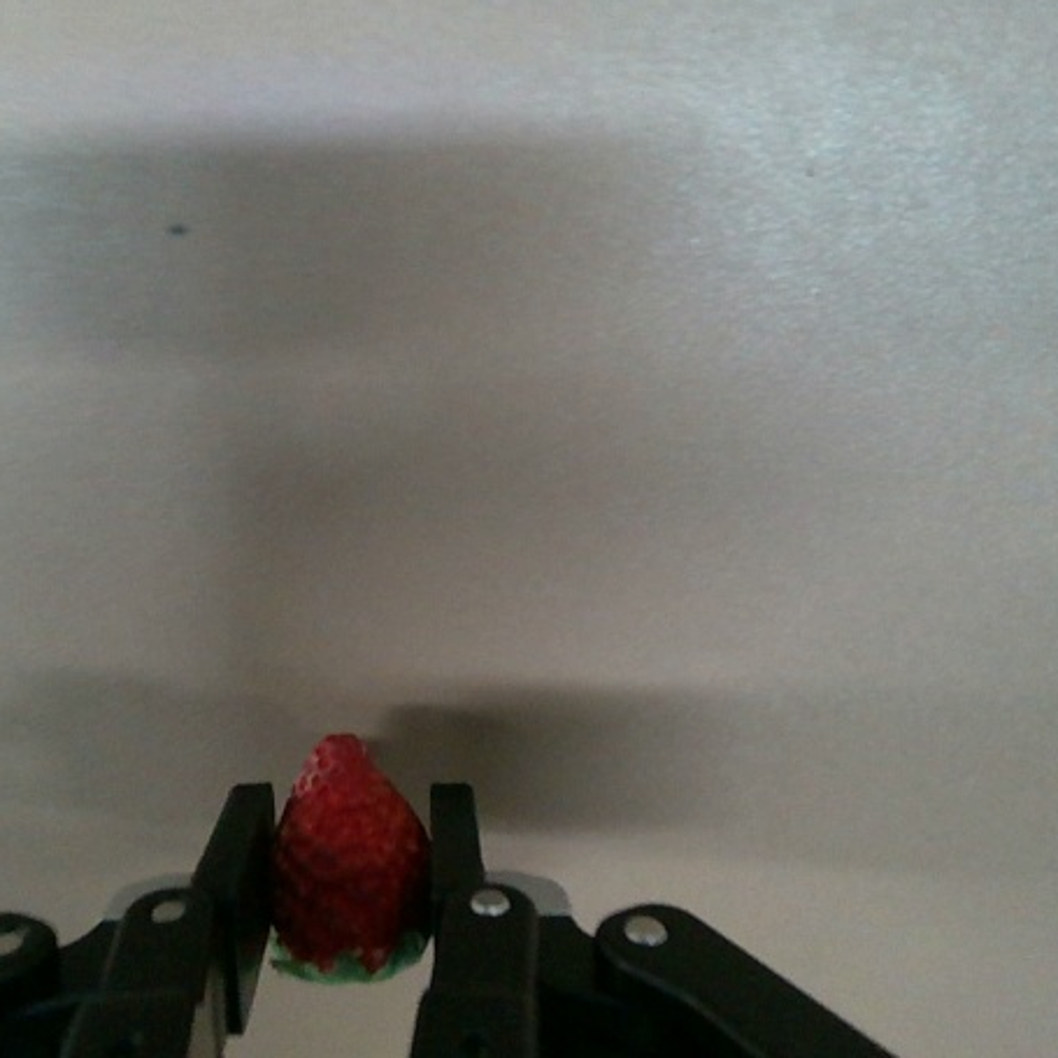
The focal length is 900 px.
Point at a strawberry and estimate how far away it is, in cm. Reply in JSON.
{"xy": [347, 882], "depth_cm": 14.2}
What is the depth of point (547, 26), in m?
0.126
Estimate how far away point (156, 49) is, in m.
0.134
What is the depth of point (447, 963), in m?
0.102
